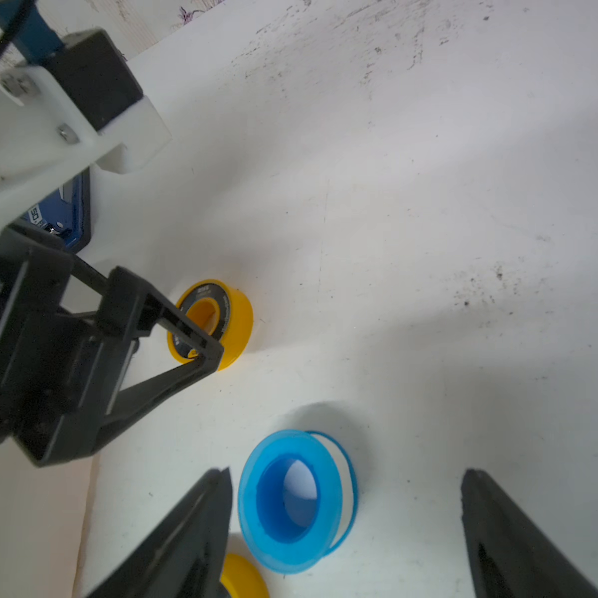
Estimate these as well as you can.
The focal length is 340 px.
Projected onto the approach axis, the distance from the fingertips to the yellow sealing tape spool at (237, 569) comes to 1 inch.
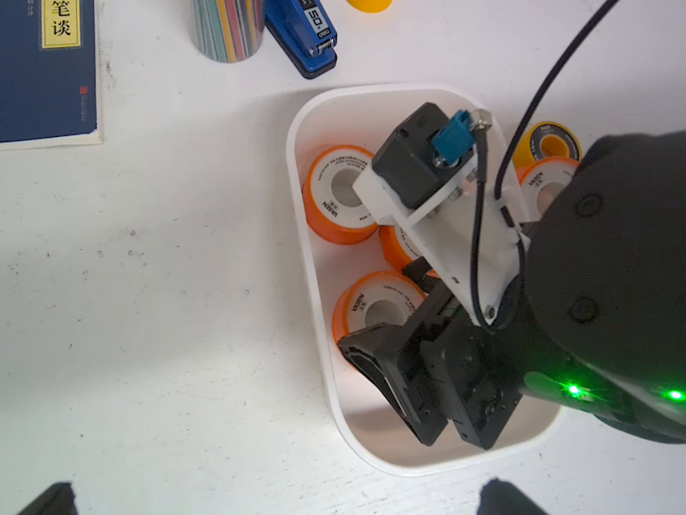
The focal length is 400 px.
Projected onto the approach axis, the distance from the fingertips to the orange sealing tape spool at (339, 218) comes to 9 inches.
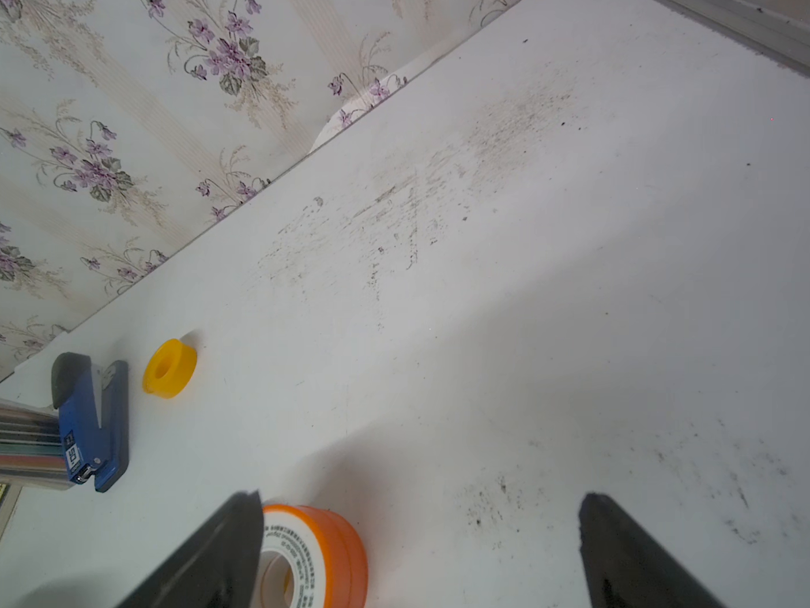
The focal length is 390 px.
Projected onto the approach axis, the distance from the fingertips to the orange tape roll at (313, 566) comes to 2 inches.
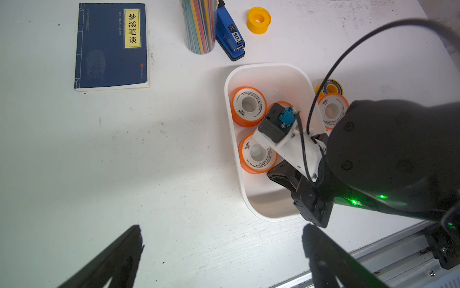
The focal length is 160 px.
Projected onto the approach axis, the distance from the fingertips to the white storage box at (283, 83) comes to 11 inches.
